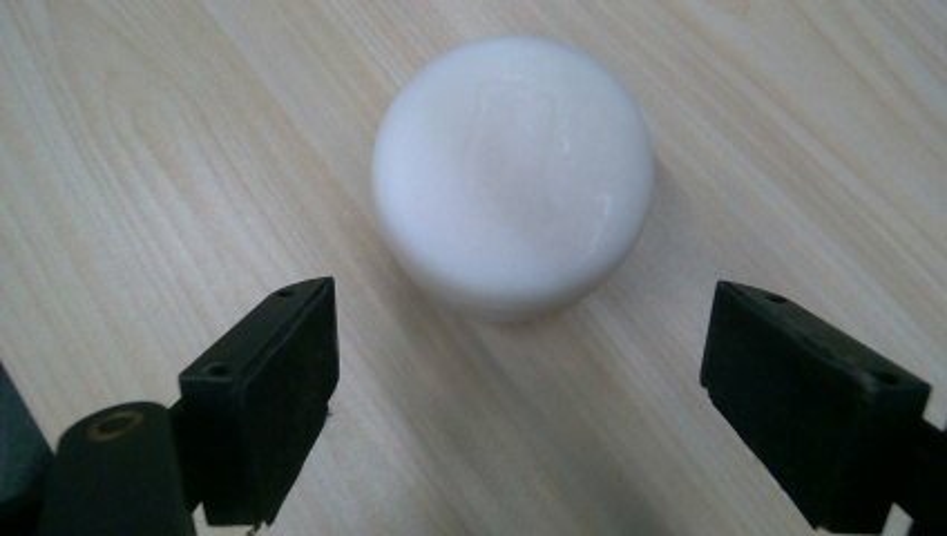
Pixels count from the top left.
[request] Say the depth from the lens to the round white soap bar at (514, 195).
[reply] The round white soap bar at (514, 195) sits about 10.2 centimetres away.
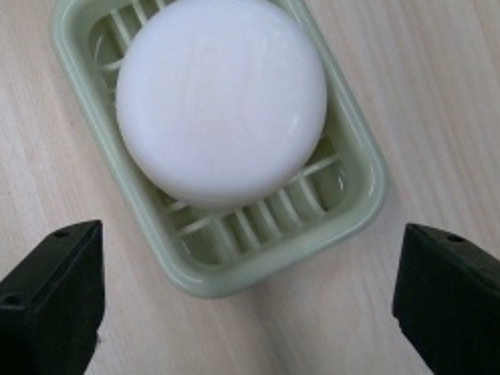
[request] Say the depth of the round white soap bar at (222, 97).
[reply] The round white soap bar at (222, 97) sits about 12.7 centimetres away.
